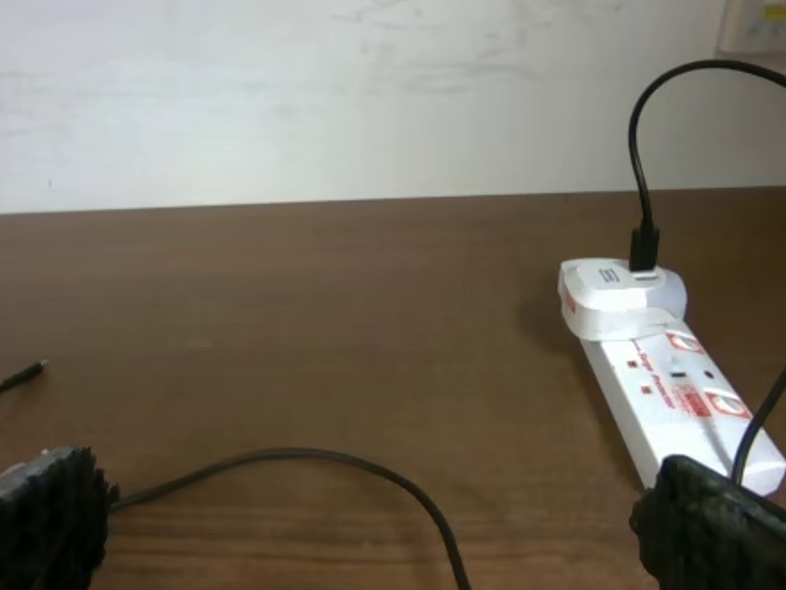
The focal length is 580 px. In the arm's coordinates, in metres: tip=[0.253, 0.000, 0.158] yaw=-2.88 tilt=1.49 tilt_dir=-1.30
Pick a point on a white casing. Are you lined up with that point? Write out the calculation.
White casing: at (679, 412)
Going straight down, the gripper lands: below the image
Gap right in the image ~ 0.150 m
Gap up in the image ~ 0.163 m
Image right, in the arm's axes = (cos(yaw), sin(yaw)) = (cos(-2.88), sin(-2.88)) = (-0.966, -0.259)
Image up, in the arm's axes = (-sin(yaw), cos(yaw)) = (0.259, -0.966)
Move = gap right * image right + gap up * image up = 0.150 * (-0.966, -0.259) + 0.163 * (0.259, -0.966) = (-0.103, -0.196) m
Target = tip + move = (0.253, 0.000) + (-0.103, -0.196) = (0.150, -0.196) m
Length of the move = sqrt((-0.103)**2 + (-0.196)**2) = 0.221 m
Lined up (within 0.02 m)? 0.221 >= 0.02, so no
